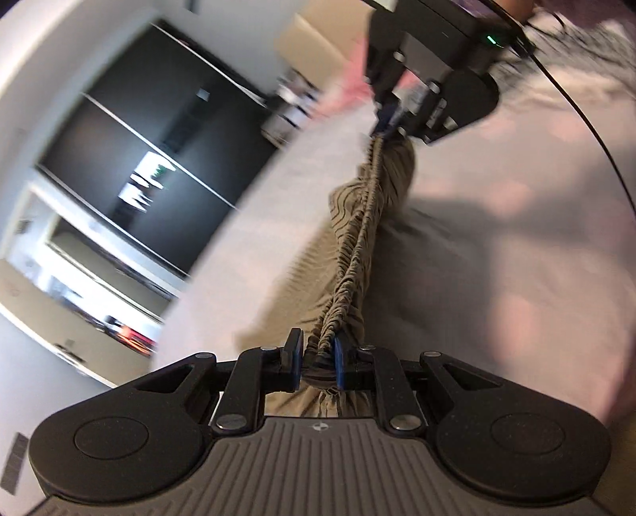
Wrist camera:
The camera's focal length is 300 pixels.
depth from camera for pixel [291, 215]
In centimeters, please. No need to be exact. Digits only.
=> 86
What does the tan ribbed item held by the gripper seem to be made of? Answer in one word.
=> Fabric
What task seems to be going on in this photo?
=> Handling or folding clothing
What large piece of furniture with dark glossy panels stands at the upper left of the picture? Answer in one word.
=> Wardrobe
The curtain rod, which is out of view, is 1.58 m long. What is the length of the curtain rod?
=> 1.58 m
